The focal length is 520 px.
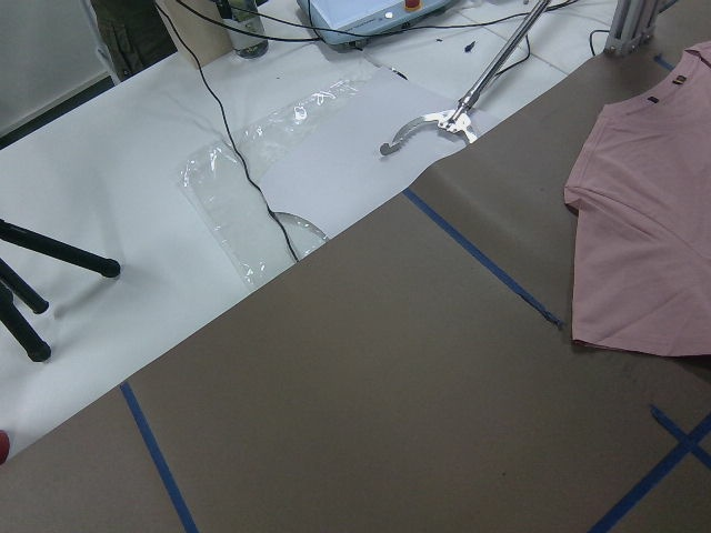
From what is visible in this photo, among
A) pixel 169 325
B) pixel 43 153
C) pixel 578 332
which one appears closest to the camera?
pixel 578 332

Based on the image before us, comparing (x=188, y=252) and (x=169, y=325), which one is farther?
(x=188, y=252)

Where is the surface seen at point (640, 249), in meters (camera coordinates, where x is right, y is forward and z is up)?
(0.311, 0.564, 0.022)

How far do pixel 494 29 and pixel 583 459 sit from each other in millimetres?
811

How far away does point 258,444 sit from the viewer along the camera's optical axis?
0.516 meters

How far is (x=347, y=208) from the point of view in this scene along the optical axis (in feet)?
2.572

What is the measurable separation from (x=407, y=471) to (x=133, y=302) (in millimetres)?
486

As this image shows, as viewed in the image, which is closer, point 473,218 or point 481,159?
point 473,218

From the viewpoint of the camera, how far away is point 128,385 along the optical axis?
57.2 centimetres

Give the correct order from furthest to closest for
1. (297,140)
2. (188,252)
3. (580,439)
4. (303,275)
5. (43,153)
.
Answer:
1. (43,153)
2. (297,140)
3. (188,252)
4. (303,275)
5. (580,439)

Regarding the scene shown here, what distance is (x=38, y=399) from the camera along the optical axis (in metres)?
0.697

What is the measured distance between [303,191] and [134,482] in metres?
0.471

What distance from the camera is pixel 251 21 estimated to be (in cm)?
100.9

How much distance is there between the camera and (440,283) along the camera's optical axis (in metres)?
0.580

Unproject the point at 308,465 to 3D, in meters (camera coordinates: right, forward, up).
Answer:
(-0.046, 0.498, -0.189)

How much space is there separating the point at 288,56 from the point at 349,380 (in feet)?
2.421

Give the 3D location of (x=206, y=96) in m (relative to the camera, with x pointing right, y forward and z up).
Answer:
(-0.287, 0.991, 0.333)

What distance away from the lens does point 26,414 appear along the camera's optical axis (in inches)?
27.05

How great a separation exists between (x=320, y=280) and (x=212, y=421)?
0.193 m

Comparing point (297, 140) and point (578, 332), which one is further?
point (297, 140)

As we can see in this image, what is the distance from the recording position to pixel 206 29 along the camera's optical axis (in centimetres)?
101.0

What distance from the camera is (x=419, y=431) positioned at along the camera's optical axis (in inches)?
19.64

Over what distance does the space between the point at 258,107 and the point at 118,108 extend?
0.293 m
